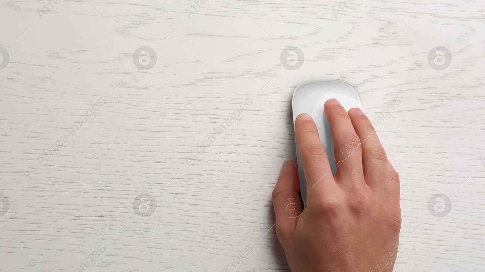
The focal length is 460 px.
Seen from the camera, the wireless mouse seen at (315, 108) lies at a depth of 14.2 inches.
The vector from the spot at (16, 232) to the wireless mouse seen at (315, 108) has a length of 10.2 inches.
Relative to the camera, the spot at (79, 90) sits at a depth of 14.7 inches.
The straight-line distance between the spot at (305, 75) and the spot at (79, 90) is 7.3 inches.
The range from the camera to the spot at (305, 75) is 14.9 inches.
The spot at (16, 232) has a depth from the camera of 14.4 inches.
The camera sees the spot at (58, 88) at a depth of 14.7 inches.
